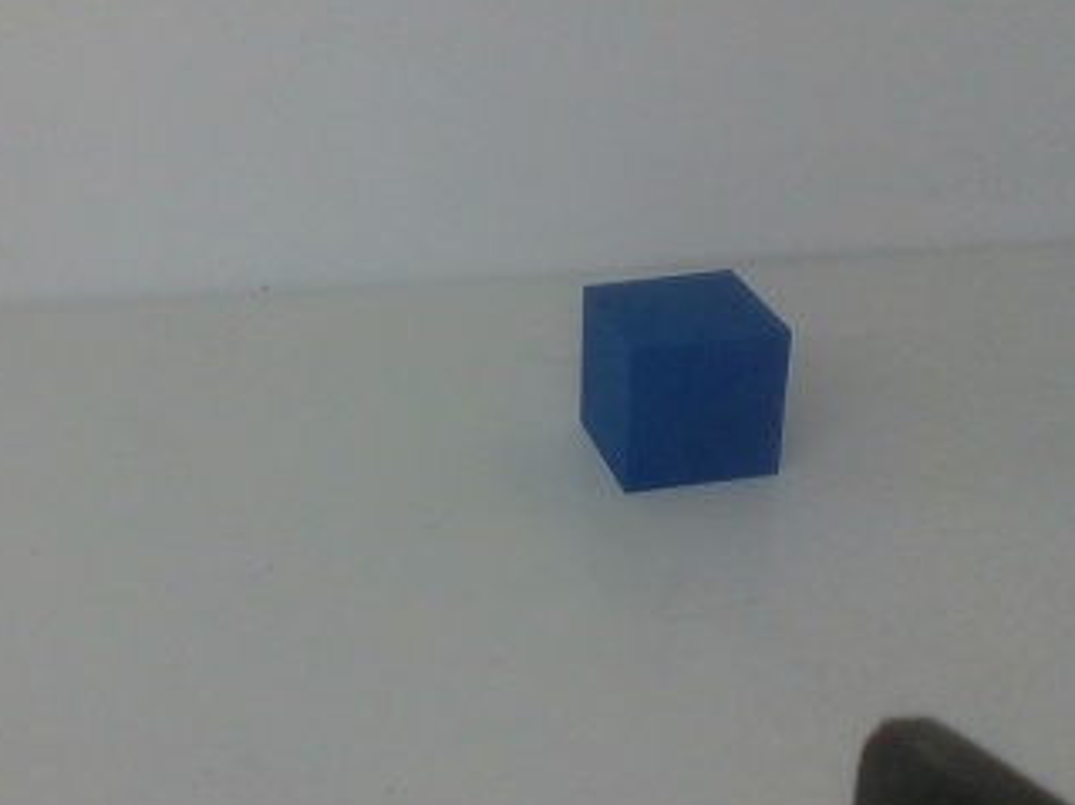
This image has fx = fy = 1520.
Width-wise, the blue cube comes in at 6 cm.
